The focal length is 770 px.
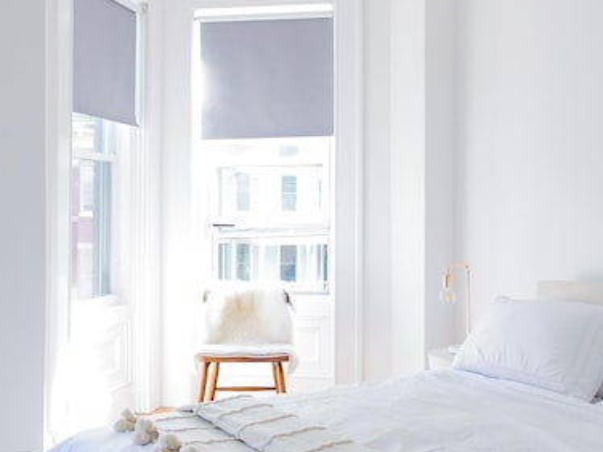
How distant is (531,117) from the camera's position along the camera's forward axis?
355cm

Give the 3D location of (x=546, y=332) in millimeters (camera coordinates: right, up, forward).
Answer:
(867, -378, 2710)

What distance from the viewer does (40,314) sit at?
3.25 metres

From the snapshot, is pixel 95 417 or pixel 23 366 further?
pixel 95 417

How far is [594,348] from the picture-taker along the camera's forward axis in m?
2.62

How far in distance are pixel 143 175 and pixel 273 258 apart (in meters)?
0.87

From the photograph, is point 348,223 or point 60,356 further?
point 348,223

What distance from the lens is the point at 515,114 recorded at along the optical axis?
11.9 feet

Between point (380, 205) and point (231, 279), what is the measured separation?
997 mm

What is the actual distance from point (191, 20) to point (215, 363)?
6.28 feet

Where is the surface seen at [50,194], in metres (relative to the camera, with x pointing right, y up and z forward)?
(-1.07, 0.13, 3.34)

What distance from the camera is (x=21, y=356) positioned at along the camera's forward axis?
10.6ft

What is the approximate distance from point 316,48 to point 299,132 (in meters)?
0.48

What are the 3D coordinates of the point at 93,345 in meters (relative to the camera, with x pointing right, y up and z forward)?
(-1.03, -0.59, 3.90)

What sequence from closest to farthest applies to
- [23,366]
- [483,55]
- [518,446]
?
1. [518,446]
2. [23,366]
3. [483,55]

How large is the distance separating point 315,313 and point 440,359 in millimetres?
1064

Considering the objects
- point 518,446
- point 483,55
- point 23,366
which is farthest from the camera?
point 483,55

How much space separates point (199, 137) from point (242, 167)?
30 centimetres

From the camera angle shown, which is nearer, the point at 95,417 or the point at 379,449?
the point at 379,449

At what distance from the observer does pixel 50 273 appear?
3.37 m

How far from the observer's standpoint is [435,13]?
3890 mm

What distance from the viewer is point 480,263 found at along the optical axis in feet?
12.6

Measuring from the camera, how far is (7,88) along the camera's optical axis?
10.4 ft
